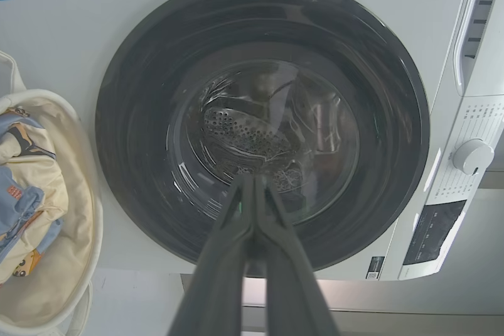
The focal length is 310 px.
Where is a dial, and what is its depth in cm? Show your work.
Position in the image: (472, 156)
Endpoints: (462, 171), (483, 141)
Apparent size = sqrt((483 - 462)^2 + (171 - 141)^2) = 37 px
Physical size ≈ 5.6 cm
Depth = focal length * physical size / apparent size = 310 * 5.6 / 37 = 46.9 cm
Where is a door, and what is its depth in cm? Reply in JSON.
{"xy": [142, 181], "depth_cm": 49.3}
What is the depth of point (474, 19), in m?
0.399
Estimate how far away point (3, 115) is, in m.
0.384
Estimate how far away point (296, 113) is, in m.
0.489
